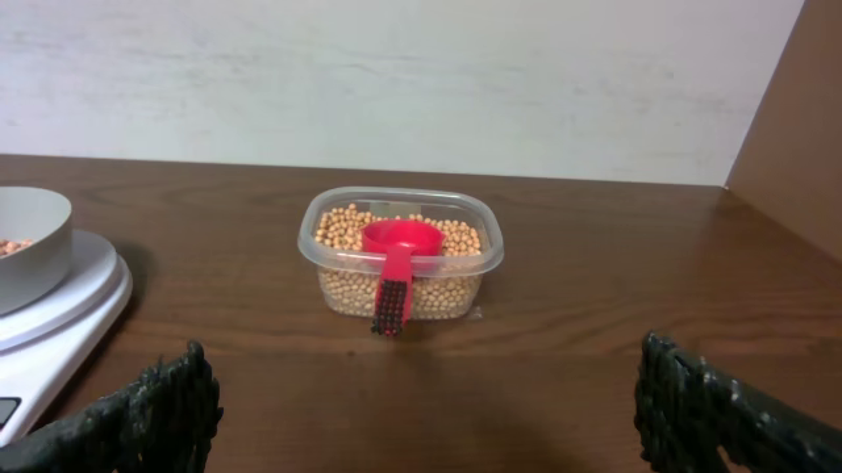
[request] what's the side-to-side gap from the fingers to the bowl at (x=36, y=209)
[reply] 292mm left
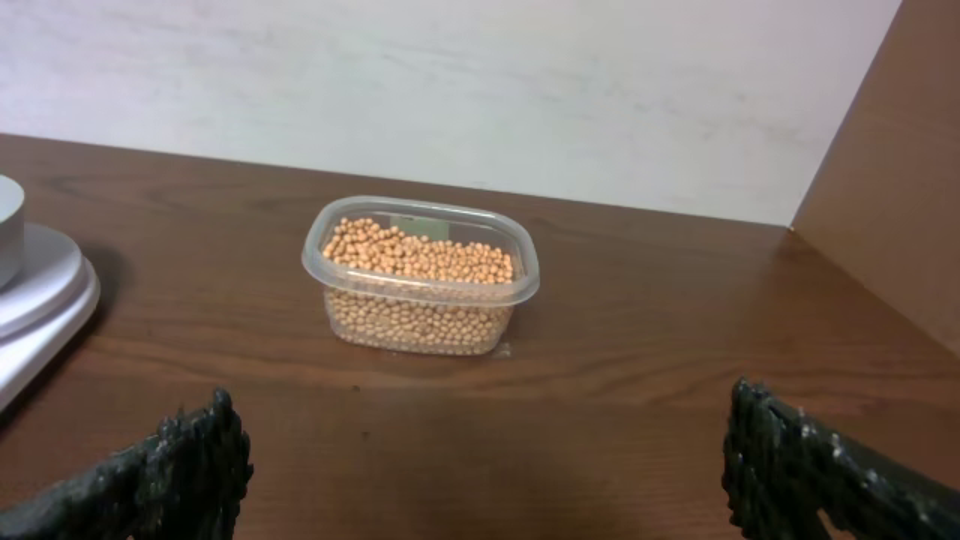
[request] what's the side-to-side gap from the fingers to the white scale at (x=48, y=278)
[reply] 266mm left
